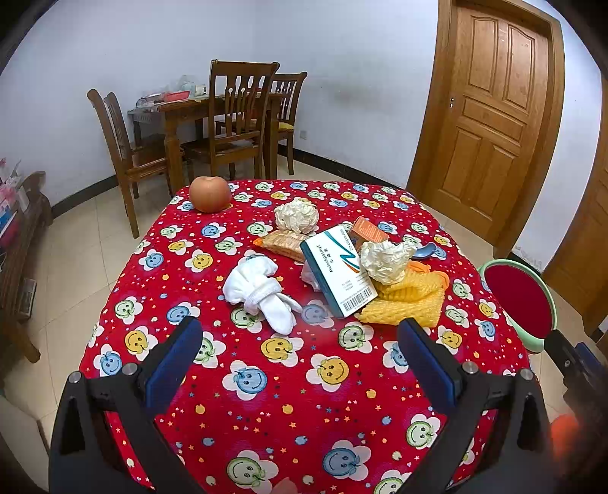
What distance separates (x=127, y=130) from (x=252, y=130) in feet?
4.628

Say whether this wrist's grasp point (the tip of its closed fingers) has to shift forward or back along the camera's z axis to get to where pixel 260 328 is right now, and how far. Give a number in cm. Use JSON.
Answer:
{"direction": "forward", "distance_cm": 9.2}

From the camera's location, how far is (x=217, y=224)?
1.173 ft

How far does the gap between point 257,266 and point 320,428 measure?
0.543ft

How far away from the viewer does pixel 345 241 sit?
0.804 ft

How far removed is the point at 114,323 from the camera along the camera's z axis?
7.44 inches

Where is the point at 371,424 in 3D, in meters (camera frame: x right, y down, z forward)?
(0.059, 0.144, 0.149)

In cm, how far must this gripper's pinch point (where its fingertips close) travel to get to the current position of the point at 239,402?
10.8

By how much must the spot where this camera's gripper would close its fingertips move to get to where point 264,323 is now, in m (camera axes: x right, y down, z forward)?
(-0.037, 0.039, 0.096)

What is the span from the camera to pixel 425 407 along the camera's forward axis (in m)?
0.157

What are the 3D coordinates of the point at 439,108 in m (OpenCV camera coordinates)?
(0.983, -1.015, 1.214)

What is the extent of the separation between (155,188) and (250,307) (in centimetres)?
201.3

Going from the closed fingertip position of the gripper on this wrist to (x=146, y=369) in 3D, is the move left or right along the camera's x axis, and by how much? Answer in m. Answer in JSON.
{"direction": "left", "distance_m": 0.053}

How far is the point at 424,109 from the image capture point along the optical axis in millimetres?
1257

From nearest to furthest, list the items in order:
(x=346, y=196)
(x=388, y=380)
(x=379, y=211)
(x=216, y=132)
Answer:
1. (x=388, y=380)
2. (x=379, y=211)
3. (x=346, y=196)
4. (x=216, y=132)

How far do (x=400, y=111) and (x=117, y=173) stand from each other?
6.179 ft

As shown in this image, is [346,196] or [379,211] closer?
[379,211]

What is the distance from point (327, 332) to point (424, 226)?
311mm

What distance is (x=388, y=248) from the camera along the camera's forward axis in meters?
0.214

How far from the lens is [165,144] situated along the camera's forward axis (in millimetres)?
965

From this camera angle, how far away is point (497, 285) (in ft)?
1.374

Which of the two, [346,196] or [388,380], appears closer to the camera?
[388,380]

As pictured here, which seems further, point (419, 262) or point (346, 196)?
point (346, 196)

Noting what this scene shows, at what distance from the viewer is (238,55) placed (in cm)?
187.6

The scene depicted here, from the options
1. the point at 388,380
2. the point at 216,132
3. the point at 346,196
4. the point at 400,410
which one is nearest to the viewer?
the point at 400,410

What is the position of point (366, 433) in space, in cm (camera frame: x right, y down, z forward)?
(5.3, 14.9, 14.3)

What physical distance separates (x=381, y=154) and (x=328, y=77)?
0.851m
